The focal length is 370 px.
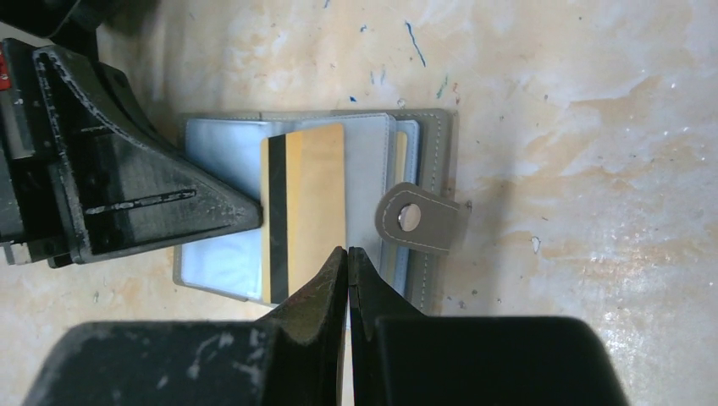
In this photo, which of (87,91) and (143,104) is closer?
(87,91)

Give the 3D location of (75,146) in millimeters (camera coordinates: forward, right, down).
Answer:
(170, -133, -28)

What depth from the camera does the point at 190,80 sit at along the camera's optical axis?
0.751ft

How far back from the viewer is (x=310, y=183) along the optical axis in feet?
0.569

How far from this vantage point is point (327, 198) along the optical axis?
17.0 cm

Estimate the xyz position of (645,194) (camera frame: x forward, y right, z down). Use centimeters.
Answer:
(13.2, 10.4, -0.4)

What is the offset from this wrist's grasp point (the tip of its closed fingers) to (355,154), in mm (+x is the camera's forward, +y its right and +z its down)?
(17, 2, -44)

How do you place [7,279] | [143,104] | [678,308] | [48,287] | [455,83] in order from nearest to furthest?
[678,308] → [455,83] → [143,104] → [48,287] → [7,279]

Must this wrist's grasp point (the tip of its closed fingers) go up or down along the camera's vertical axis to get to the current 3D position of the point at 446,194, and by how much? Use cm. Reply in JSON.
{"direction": "up", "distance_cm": 2.5}

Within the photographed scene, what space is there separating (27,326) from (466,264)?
0.354 m

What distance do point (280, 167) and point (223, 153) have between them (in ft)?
0.145

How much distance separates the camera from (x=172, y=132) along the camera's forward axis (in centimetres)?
23.5

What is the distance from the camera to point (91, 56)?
0.868ft

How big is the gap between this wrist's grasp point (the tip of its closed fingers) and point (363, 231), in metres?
0.018

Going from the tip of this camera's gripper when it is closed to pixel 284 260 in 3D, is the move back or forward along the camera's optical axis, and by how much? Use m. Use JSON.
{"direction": "forward", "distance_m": 0.032}

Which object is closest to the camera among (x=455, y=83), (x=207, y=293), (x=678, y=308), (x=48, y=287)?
(x=678, y=308)

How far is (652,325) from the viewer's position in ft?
0.425

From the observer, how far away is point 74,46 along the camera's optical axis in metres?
0.250

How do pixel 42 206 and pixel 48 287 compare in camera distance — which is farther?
pixel 48 287

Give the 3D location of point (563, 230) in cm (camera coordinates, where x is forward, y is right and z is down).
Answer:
(14.2, 8.0, 1.0)

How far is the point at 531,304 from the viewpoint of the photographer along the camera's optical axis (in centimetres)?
14.6

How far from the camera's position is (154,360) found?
3.1 centimetres

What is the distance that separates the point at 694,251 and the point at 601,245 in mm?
27

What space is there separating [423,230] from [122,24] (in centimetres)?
26.6

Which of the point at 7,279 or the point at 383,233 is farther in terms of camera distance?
the point at 7,279

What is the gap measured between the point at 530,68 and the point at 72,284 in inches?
13.14

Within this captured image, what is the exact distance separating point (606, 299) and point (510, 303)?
0.034m
